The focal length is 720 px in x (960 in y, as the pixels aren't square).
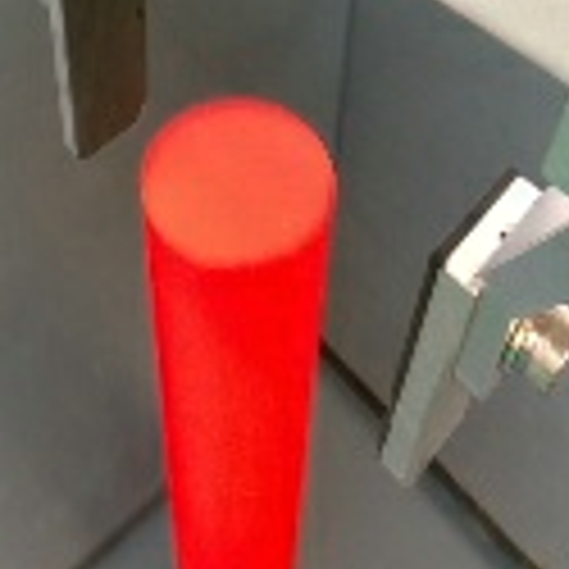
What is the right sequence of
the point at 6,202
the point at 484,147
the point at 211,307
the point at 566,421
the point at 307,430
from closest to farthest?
1. the point at 211,307
2. the point at 307,430
3. the point at 6,202
4. the point at 566,421
5. the point at 484,147

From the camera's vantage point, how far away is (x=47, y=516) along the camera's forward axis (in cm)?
27.2

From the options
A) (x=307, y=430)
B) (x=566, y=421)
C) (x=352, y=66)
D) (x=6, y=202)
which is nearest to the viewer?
(x=307, y=430)

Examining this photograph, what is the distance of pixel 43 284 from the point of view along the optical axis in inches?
10.85

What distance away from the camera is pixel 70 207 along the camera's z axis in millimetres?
284

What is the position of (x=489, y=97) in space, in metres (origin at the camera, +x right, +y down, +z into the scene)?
(0.087, -0.059, 0.328)

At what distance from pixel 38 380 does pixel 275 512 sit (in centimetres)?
10.4

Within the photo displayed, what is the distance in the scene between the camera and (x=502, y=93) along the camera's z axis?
326 mm

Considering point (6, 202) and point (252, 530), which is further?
point (6, 202)

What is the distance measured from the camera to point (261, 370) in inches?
7.60

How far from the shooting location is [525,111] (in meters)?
0.320

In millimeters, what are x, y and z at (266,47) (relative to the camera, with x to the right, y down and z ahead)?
(-9, -80, 339)

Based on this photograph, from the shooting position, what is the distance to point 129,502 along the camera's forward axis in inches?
11.48

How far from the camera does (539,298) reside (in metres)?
0.106

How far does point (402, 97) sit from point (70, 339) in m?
0.174

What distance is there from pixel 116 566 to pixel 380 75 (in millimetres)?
209

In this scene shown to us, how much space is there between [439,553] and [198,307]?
17.1cm

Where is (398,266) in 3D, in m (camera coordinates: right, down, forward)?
(0.051, -0.005, 0.337)

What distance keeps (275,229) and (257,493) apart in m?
0.077

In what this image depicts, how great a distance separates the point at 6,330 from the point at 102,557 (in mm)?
83

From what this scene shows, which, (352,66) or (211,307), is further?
(352,66)

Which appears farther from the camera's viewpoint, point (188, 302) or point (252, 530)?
point (252, 530)

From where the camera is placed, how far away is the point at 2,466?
0.862ft
